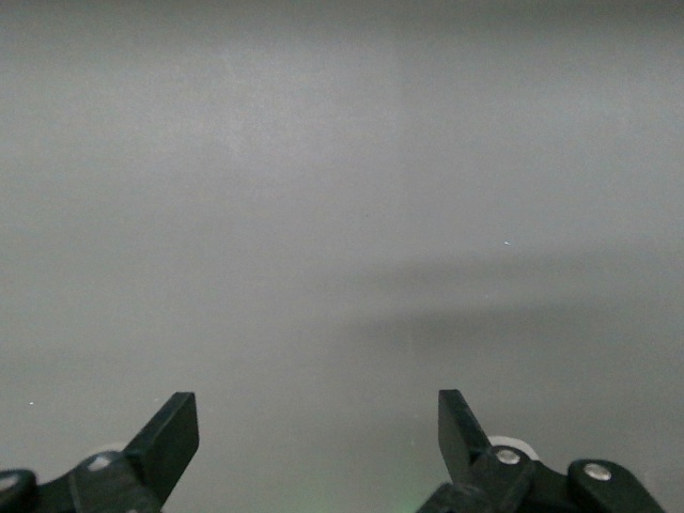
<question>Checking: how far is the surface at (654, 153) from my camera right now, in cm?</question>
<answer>53.4 cm</answer>
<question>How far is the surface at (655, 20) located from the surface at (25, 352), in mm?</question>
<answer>950 mm</answer>
